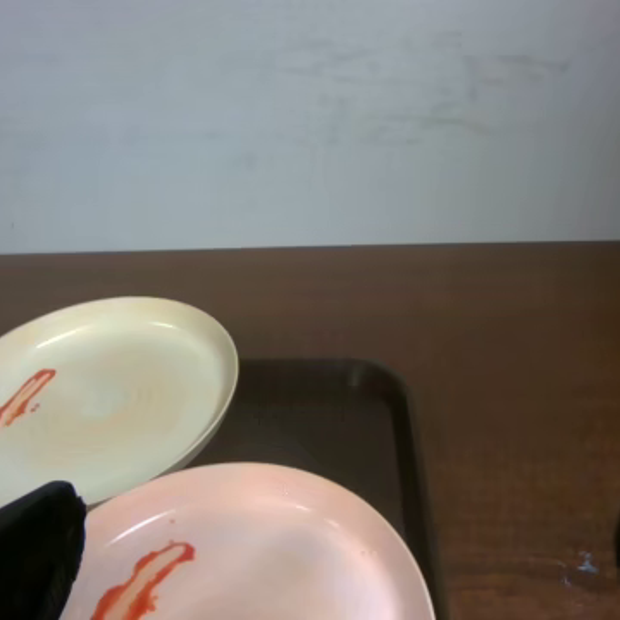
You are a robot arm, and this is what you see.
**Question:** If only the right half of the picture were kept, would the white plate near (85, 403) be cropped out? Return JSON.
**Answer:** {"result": "yes"}

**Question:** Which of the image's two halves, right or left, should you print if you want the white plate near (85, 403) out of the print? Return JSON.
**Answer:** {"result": "right"}

